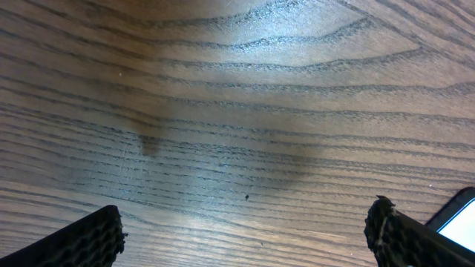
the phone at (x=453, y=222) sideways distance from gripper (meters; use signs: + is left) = -0.146
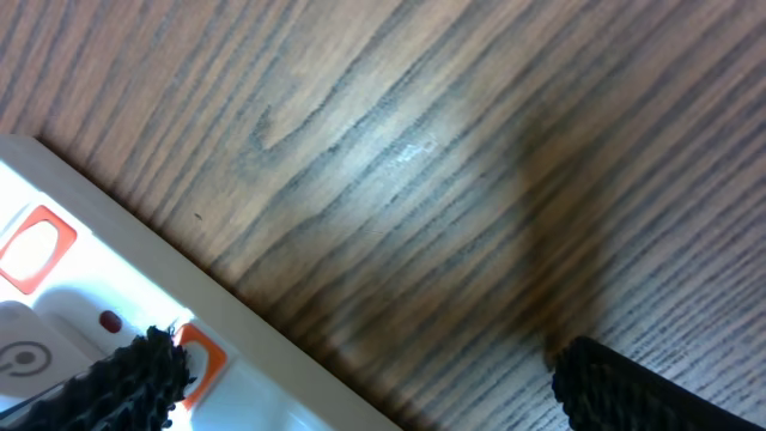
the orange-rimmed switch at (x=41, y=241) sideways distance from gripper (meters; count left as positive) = 0.093
